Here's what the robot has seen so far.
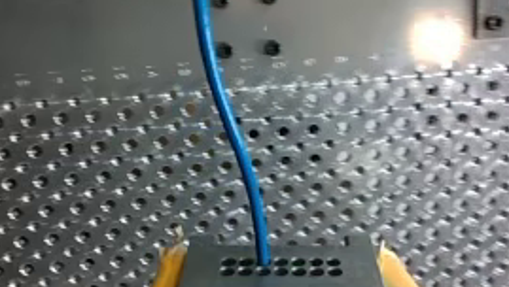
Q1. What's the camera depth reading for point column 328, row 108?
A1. 37.5 centimetres

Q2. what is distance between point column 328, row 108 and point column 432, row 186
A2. 9.1 centimetres

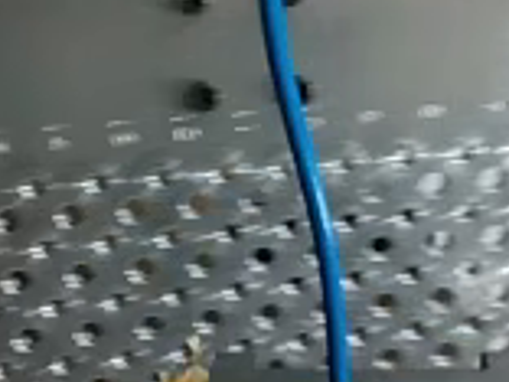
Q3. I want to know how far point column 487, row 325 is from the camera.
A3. 33.3 centimetres

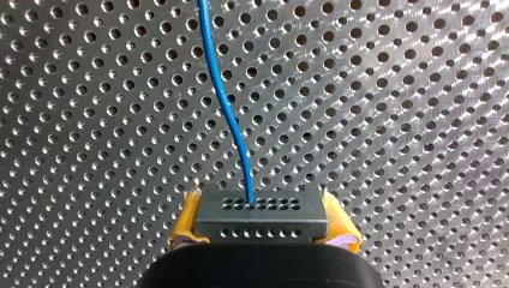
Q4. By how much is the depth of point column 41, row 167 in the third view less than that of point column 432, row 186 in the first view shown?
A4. 5.7 centimetres

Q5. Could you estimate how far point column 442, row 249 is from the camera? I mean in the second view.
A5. 33.0 centimetres

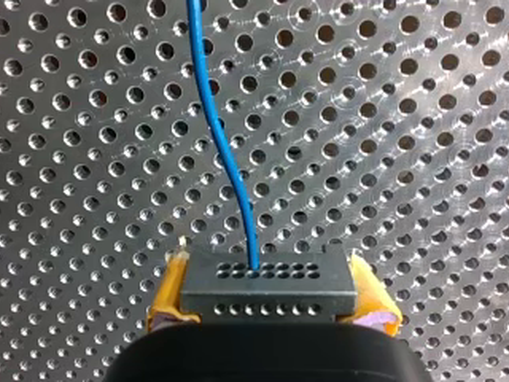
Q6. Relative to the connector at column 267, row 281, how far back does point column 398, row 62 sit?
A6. 13.3 centimetres

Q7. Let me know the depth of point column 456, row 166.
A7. 26.1 centimetres

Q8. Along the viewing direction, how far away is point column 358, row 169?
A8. 26.5 centimetres

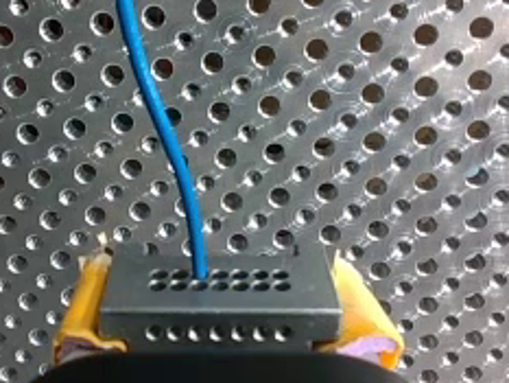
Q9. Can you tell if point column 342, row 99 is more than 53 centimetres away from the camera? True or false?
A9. false

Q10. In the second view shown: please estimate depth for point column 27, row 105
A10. 32.1 centimetres

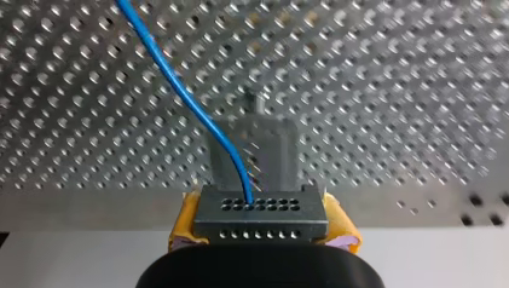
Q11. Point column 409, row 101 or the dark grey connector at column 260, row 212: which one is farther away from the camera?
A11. point column 409, row 101

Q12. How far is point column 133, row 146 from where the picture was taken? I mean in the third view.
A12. 31.7 centimetres

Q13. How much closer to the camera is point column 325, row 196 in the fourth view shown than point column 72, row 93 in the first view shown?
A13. 9.4 centimetres

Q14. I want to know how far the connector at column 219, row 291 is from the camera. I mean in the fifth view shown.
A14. 11.0 centimetres

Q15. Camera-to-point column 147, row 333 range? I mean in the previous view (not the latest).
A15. 11.0 centimetres

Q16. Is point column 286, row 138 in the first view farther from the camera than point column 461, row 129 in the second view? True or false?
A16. true

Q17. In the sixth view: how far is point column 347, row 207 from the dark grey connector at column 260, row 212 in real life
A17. 27.4 centimetres

